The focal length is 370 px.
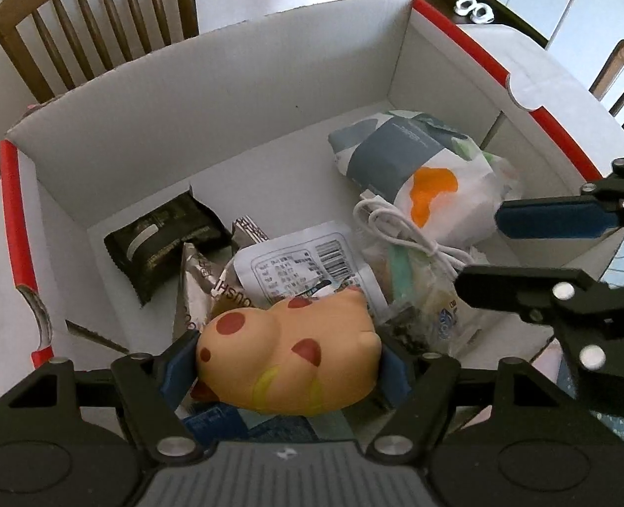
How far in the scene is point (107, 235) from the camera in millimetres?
230

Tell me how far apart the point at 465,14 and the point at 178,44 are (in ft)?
7.367

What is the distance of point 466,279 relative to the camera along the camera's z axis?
0.422ft

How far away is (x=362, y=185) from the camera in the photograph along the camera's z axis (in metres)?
0.223

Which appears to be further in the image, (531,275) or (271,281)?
(271,281)

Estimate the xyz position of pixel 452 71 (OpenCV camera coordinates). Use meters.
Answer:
(0.098, -0.123, 0.218)

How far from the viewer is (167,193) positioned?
0.245 m

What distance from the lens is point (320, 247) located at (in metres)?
0.197

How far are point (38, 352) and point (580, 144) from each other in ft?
1.573

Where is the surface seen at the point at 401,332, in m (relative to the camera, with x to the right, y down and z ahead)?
(0.047, 0.041, 0.188)

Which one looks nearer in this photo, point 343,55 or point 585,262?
point 585,262

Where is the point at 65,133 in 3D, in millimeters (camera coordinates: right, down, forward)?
(-131, -65, 159)

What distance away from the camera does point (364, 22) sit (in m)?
0.211

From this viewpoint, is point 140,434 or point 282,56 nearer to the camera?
point 140,434

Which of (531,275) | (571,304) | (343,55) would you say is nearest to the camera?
(571,304)

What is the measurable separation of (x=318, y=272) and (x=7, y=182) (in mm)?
162

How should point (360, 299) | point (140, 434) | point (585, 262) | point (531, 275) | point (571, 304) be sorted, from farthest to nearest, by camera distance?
point (585, 262), point (360, 299), point (531, 275), point (571, 304), point (140, 434)

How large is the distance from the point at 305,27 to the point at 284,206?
4.69 inches

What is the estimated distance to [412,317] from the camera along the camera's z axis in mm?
187

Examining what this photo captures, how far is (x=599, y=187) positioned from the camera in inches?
4.62

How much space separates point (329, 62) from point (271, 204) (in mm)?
107

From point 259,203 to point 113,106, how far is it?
0.384 feet

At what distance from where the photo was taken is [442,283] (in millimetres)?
187
